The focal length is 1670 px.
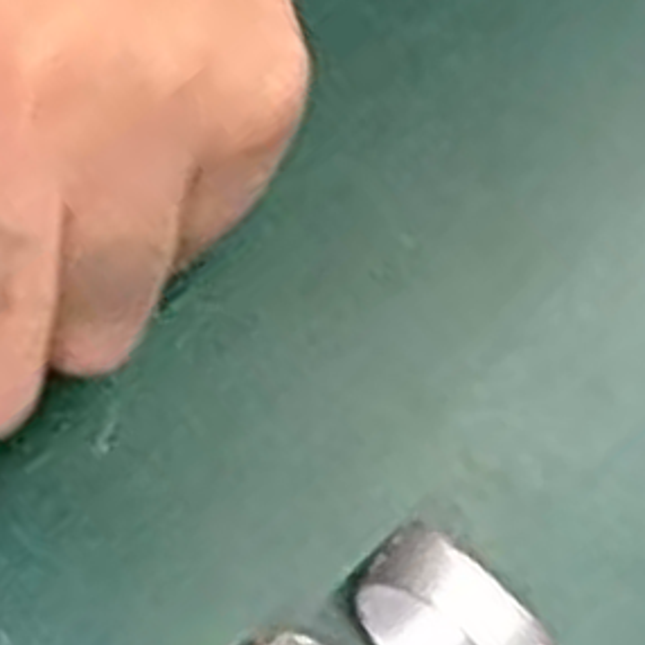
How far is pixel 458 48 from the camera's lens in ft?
0.909

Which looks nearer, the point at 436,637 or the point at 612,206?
the point at 436,637

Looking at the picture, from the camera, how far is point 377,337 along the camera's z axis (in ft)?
0.858

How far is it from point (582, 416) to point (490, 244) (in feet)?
0.100

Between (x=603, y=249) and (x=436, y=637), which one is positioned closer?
(x=436, y=637)

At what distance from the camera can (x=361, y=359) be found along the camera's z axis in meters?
0.260

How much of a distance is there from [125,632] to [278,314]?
54 millimetres

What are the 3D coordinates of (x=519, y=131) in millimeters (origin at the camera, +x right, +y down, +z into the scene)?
(32, -31, 275)

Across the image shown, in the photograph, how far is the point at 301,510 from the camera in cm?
25.4

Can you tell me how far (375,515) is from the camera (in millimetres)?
255

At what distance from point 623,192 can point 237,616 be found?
0.305 ft

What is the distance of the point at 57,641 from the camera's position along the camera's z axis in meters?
0.245

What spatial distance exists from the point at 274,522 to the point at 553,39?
0.307 feet

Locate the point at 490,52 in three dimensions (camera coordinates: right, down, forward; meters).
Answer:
(0.028, -0.045, 0.278)

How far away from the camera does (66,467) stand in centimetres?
25.1

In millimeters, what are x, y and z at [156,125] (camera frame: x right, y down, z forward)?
(-19, -23, 193)

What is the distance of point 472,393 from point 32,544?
7.1 cm

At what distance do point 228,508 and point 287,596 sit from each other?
0.016 metres

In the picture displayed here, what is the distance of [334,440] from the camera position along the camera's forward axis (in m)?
0.256

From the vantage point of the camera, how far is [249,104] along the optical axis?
20.2 centimetres
